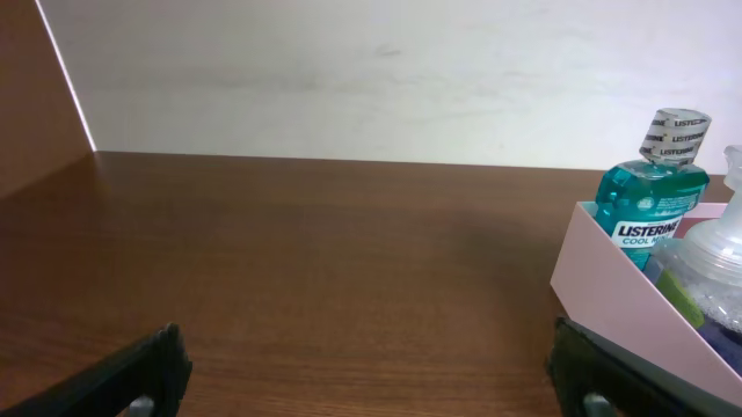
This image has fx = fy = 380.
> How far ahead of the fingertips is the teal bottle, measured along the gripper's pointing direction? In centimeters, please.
18cm.
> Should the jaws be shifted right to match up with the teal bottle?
Yes.
